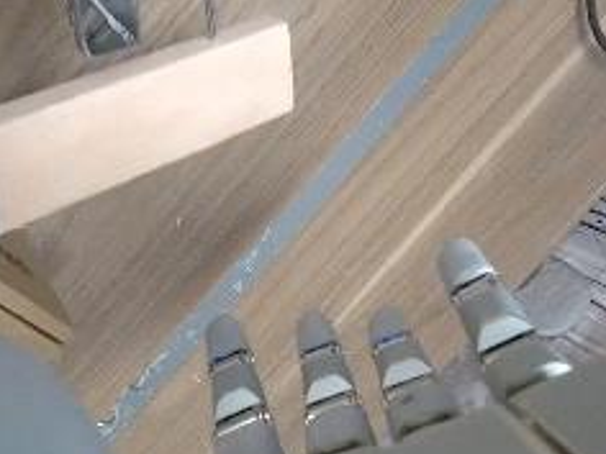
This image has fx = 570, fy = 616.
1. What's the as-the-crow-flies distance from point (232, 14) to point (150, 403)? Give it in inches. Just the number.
8.0
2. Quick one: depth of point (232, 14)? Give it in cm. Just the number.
25.7
